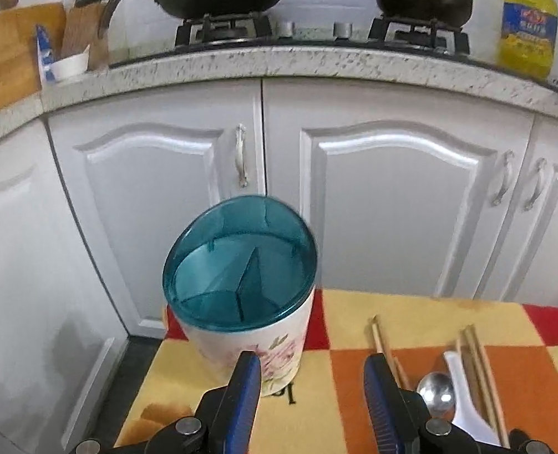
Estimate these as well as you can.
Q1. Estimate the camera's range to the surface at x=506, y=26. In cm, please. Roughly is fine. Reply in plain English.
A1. The surface at x=506, y=26 sits about 68 cm away.

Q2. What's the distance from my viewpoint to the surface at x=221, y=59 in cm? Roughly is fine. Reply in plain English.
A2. About 45 cm.

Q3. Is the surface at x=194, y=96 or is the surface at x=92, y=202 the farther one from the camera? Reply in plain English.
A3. The surface at x=92, y=202 is the more distant one.

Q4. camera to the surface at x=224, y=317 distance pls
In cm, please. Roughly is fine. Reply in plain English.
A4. Around 26 cm.

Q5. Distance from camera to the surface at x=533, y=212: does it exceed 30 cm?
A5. yes

